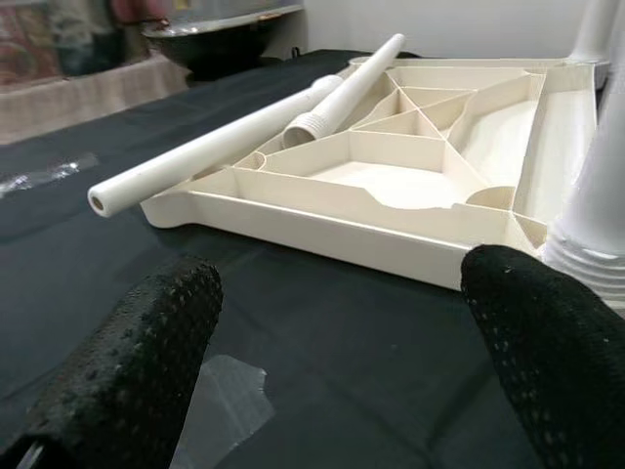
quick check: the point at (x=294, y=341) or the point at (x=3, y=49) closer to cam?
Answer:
The point at (x=294, y=341)
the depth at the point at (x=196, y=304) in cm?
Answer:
Approximately 8 cm
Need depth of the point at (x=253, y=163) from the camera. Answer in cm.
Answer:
Approximately 35 cm
